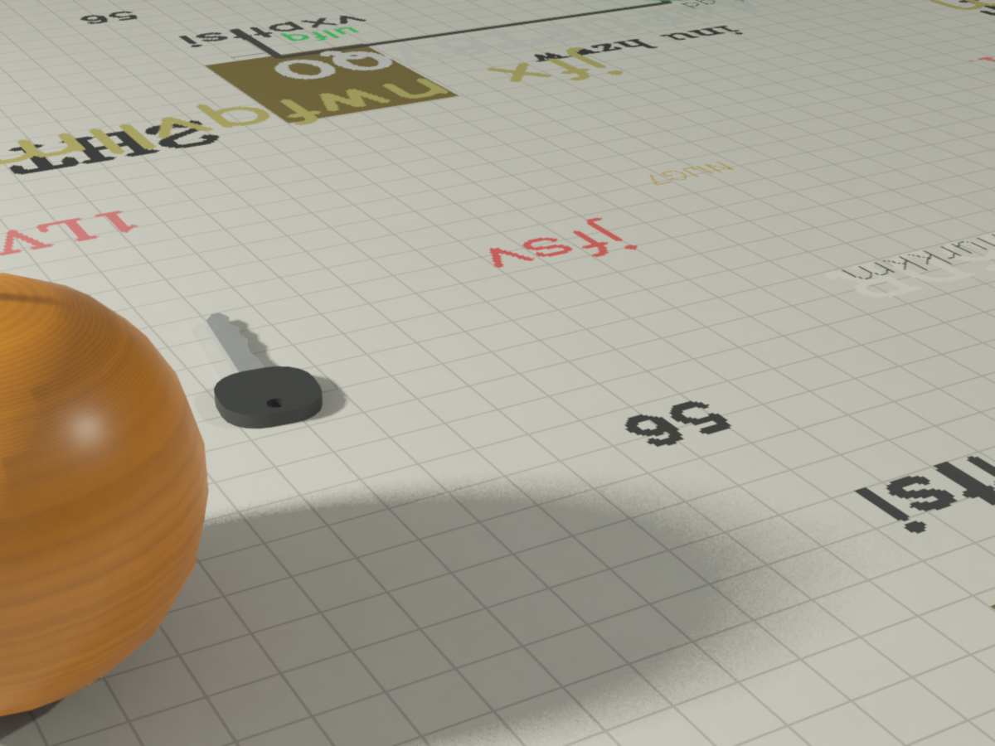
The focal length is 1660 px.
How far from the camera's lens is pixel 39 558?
8.51 inches

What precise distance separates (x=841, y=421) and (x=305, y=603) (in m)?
0.119

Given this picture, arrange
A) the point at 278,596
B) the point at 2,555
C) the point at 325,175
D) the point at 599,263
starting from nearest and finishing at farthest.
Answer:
the point at 2,555 < the point at 278,596 < the point at 599,263 < the point at 325,175

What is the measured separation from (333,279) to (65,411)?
177 millimetres

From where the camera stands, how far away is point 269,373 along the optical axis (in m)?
0.342

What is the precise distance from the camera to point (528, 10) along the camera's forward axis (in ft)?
2.056

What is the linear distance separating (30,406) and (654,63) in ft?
1.242

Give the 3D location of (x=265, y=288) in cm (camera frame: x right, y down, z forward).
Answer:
(-5.4, -2.0, 38.9)

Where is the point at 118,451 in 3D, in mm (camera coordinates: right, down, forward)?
(-51, 11, 224)

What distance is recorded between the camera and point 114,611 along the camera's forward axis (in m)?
0.227

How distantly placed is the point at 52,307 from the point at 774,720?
0.120 metres

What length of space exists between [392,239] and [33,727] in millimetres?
198

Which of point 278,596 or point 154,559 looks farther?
point 278,596

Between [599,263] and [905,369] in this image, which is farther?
[599,263]

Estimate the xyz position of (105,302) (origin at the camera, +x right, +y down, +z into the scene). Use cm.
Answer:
(-9.0, -1.6, 38.2)

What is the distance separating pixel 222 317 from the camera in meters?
0.368

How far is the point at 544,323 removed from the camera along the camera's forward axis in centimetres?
37.2

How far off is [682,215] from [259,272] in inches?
4.42

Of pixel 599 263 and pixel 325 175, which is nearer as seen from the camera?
pixel 599 263

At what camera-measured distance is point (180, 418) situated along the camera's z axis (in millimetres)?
238

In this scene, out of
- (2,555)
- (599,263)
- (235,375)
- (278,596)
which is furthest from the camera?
(599,263)

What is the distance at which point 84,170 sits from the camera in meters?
0.463

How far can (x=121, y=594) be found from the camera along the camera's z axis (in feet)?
0.743
